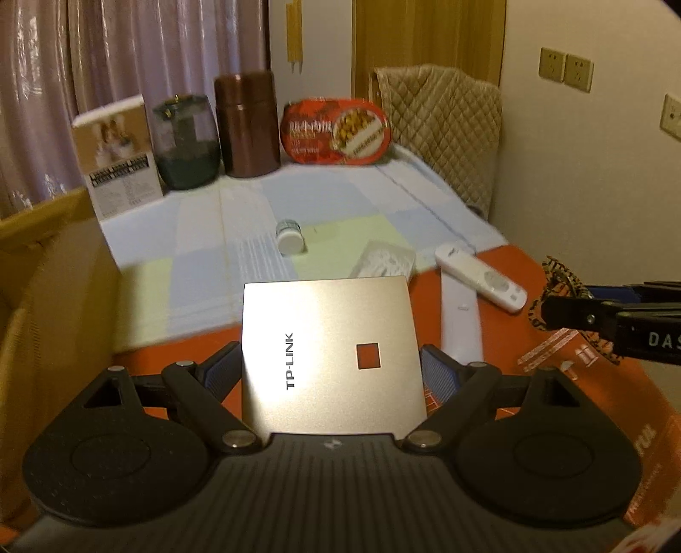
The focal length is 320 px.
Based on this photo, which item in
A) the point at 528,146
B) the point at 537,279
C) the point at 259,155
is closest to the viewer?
the point at 537,279

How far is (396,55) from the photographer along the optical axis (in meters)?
0.605

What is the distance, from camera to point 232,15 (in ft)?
3.278

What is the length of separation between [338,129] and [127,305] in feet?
1.531

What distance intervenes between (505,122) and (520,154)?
113 millimetres

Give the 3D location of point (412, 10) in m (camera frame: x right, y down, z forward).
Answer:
(0.185, -0.607, 0.541)

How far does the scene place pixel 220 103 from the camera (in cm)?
47.7

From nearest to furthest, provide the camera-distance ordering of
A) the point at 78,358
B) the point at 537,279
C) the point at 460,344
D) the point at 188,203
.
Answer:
the point at 78,358 < the point at 460,344 < the point at 537,279 < the point at 188,203

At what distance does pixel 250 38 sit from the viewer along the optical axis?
3.554 ft

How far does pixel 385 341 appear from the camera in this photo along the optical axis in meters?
0.147

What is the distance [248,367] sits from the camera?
0.140m

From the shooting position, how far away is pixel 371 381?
0.138 metres

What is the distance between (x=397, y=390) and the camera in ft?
0.444

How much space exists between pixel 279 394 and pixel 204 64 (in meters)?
1.400

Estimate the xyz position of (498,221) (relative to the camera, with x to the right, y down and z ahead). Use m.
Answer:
(0.554, -0.163, 0.954)

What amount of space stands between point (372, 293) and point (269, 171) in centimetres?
47.1

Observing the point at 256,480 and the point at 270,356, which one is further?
the point at 270,356

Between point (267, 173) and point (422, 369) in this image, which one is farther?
point (267, 173)

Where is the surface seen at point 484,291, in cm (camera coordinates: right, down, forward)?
(15.9, 2.3, 30.8)

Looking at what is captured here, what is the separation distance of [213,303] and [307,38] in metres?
0.846

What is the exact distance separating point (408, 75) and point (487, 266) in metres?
0.509

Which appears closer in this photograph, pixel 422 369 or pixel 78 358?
pixel 422 369

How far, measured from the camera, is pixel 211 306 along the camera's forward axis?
312 mm
